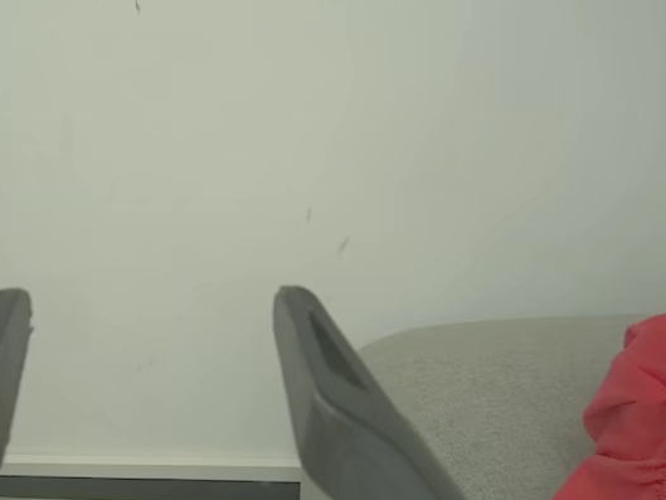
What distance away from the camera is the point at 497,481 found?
354 mm

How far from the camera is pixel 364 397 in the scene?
88 mm

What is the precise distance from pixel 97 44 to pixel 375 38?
246mm

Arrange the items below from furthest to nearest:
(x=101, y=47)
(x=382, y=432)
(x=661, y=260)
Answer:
(x=661, y=260) > (x=101, y=47) > (x=382, y=432)

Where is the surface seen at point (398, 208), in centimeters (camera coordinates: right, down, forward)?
(5.8, -4.0, 62.3)

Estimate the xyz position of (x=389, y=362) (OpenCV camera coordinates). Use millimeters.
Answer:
(40, 83, 482)

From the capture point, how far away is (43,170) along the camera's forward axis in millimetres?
578

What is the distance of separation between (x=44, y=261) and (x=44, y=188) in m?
0.082

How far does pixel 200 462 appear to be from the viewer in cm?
72.2

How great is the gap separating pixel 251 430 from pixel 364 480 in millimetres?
666

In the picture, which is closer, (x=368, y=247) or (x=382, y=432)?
(x=382, y=432)

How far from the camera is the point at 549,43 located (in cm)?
57.9

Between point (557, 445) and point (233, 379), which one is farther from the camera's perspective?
point (233, 379)

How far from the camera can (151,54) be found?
0.550 meters

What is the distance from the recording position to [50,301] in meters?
0.629

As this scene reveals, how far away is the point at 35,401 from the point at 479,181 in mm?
543

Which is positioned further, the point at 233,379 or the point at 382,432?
the point at 233,379

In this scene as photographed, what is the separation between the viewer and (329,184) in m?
0.609

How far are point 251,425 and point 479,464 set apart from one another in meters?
0.390

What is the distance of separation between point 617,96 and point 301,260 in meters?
0.302

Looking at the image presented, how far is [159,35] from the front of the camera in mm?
546

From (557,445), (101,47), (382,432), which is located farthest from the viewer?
(101,47)

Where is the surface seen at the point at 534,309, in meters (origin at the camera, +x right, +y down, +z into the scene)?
(0.192, 0.059, 0.673)
